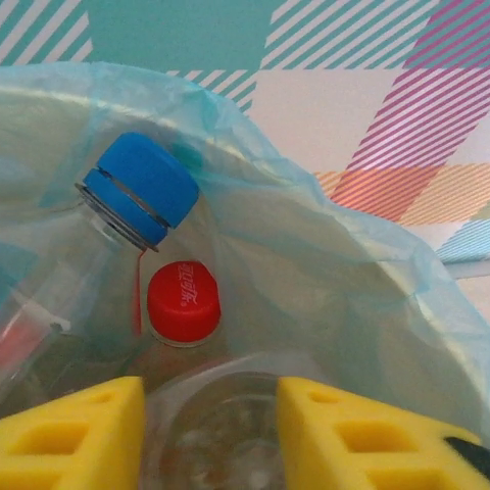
For alignment with the gripper, which side of the frame should the teal bag near <346, 265> be shifted toward?
Answer: Left
As seen in this image, should the gripper go up or down to move away from the blue-capped bottle near <140, 189>?
Answer: Down
Left or right: in which direction does the blue-capped bottle near <140, 189> need to move to be horizontally centred, with the camera kept still?
Answer: Right
Is the red-capped bottle near <183, 299> misaligned with the gripper's pointing axis by more than 3.2 cm?
Answer: No
